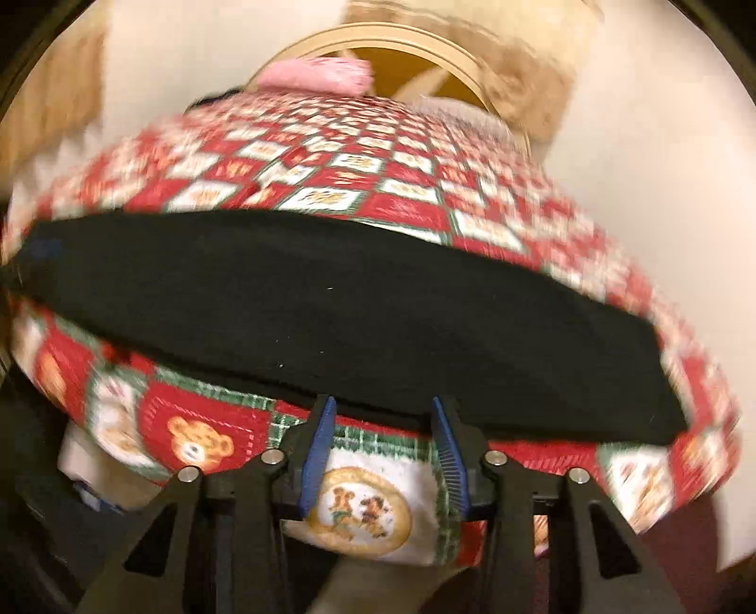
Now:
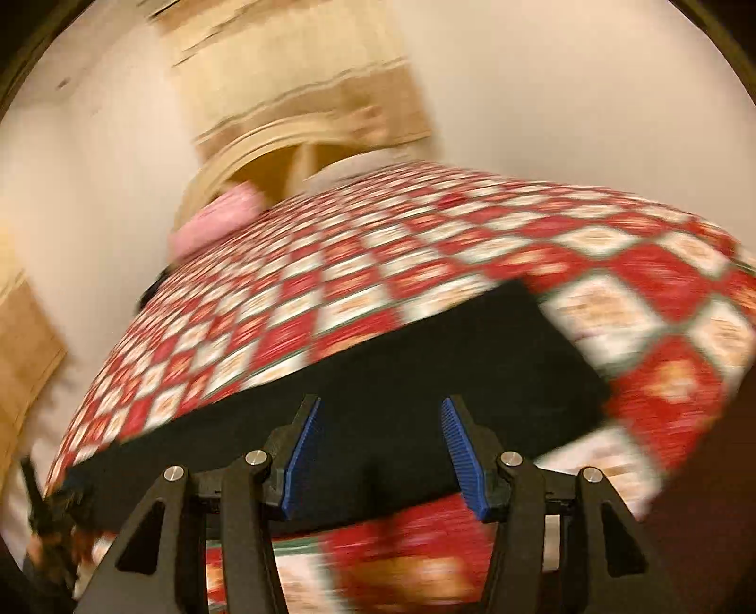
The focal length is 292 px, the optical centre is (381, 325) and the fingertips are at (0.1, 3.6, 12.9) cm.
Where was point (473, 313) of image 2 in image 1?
[606, 315]
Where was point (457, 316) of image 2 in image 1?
[593, 309]
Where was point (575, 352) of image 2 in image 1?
[672, 392]
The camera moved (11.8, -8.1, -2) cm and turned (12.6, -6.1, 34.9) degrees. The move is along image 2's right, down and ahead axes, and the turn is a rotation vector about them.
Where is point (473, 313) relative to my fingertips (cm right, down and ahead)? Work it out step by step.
In image 1: (606, 315)
Lens distortion: too large to triangulate
Depth ≈ 21.5 cm
Right of the camera ≈ 7.0 cm
Down from the camera ≈ -0.9 cm
Offset = (right, down, depth) - fingertips = (7.0, -0.9, 21.5) - (0.1, 3.6, 12.9) = (6.9, -4.5, 8.6) cm
Between the fingers? no
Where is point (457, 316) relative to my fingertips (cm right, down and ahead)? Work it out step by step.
In image 1: (593, 309)
Lens distortion: too large to triangulate
Depth ≈ 21.8 cm
Right of the camera = (x - centre x) × depth / focal length = (457 - 381) × 21.8 / 292 = 5.7 cm
Down from the camera = (y - centre y) × depth / focal length = (316 - 325) × 21.8 / 292 = -0.7 cm
Offset = (right, down, depth) - fingertips = (5.7, -0.7, 21.8) - (0.1, 3.6, 12.9) = (5.6, -4.3, 8.9) cm
Between the fingers? no
